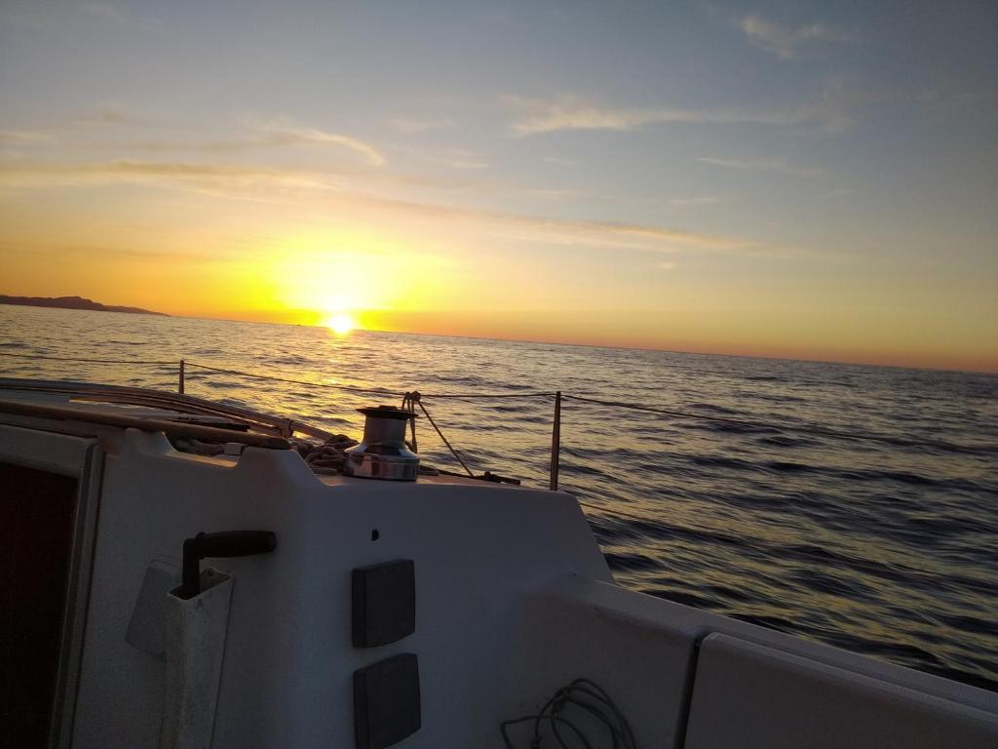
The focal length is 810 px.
Prompt: Determine whether the silver winch drum is narrower than 0.3 m. Yes or no?
Response: Yes

